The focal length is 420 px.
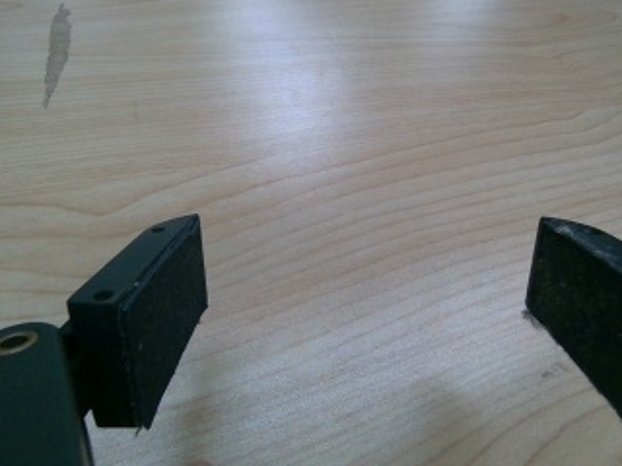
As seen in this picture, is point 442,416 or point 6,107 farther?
point 6,107

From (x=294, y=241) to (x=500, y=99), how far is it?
0.136 m

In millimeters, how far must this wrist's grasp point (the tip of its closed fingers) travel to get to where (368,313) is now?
23

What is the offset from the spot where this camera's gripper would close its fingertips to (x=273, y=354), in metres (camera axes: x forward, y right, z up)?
(0.005, -0.024, -0.026)

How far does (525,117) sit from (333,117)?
0.094m

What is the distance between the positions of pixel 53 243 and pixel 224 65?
117mm

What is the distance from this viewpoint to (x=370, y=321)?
0.126m

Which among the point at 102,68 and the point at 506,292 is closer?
the point at 506,292

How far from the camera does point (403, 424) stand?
0.108m

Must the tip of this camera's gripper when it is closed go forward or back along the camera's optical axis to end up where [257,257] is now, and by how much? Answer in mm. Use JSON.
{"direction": "forward", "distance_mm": 24}

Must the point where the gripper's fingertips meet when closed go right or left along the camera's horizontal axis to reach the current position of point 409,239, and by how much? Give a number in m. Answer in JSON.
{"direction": "right", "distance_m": 0.021}

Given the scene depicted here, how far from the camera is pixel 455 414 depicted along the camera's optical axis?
11.1 centimetres

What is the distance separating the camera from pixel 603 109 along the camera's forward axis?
0.681 feet

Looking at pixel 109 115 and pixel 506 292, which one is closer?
pixel 506 292

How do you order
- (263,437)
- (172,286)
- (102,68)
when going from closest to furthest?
(172,286) < (263,437) < (102,68)

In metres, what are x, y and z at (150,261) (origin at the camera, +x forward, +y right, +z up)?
(0.074, -0.028, -0.005)

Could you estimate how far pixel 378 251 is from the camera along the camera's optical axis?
142 millimetres

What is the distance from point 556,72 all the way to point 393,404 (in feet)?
0.690

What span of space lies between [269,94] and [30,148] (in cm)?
9.8

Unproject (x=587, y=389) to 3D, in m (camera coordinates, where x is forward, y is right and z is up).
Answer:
(0.117, 0.079, -0.045)

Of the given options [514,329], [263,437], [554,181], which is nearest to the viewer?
[263,437]

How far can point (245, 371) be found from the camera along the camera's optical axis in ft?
0.375

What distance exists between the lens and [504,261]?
14.3 cm

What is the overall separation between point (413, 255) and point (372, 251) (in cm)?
1.4

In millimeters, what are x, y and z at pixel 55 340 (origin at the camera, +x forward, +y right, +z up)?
(62, -37, -16)

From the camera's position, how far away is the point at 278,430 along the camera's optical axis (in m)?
0.106

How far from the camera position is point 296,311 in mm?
126
